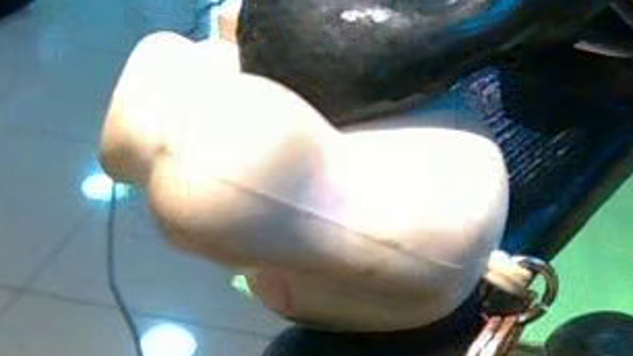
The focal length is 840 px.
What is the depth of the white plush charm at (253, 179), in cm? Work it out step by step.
Actual size: about 3.8 cm
Edge pixels: (104, 124), (484, 264)
Size in the image = sqrt((484 - 104)^2 + (264 - 124)^2) = 405 px
Depth = focal length * actual size / size in the image = 840 * 3.8 / 405 = 7.9 cm
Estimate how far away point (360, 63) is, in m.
0.07
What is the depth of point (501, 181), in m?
0.08
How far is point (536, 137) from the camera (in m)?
0.11
